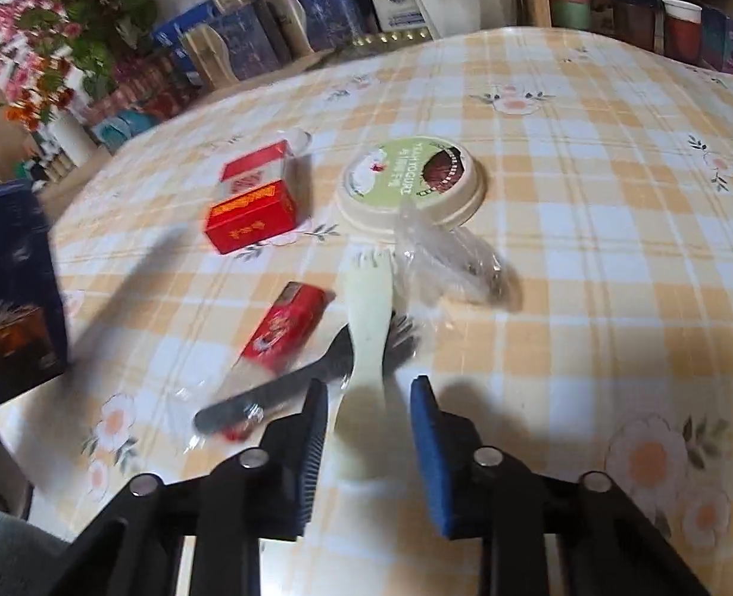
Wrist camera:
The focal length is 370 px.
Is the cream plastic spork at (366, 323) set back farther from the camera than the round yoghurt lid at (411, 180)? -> No
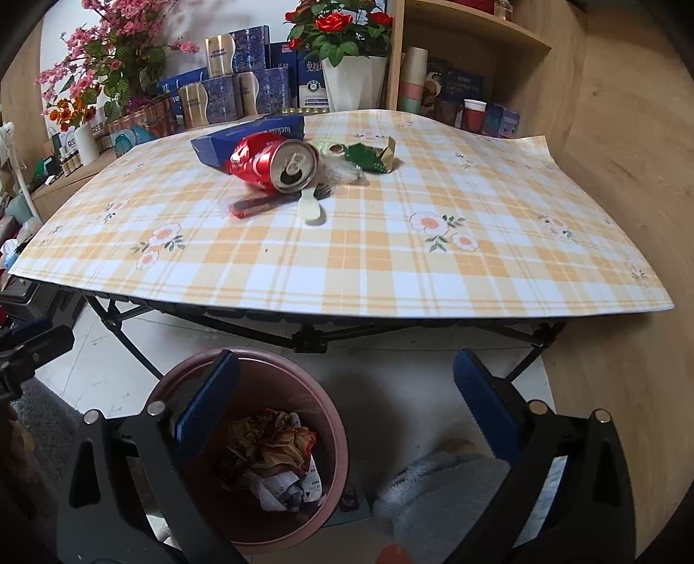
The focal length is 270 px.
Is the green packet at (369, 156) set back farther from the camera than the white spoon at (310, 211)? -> Yes
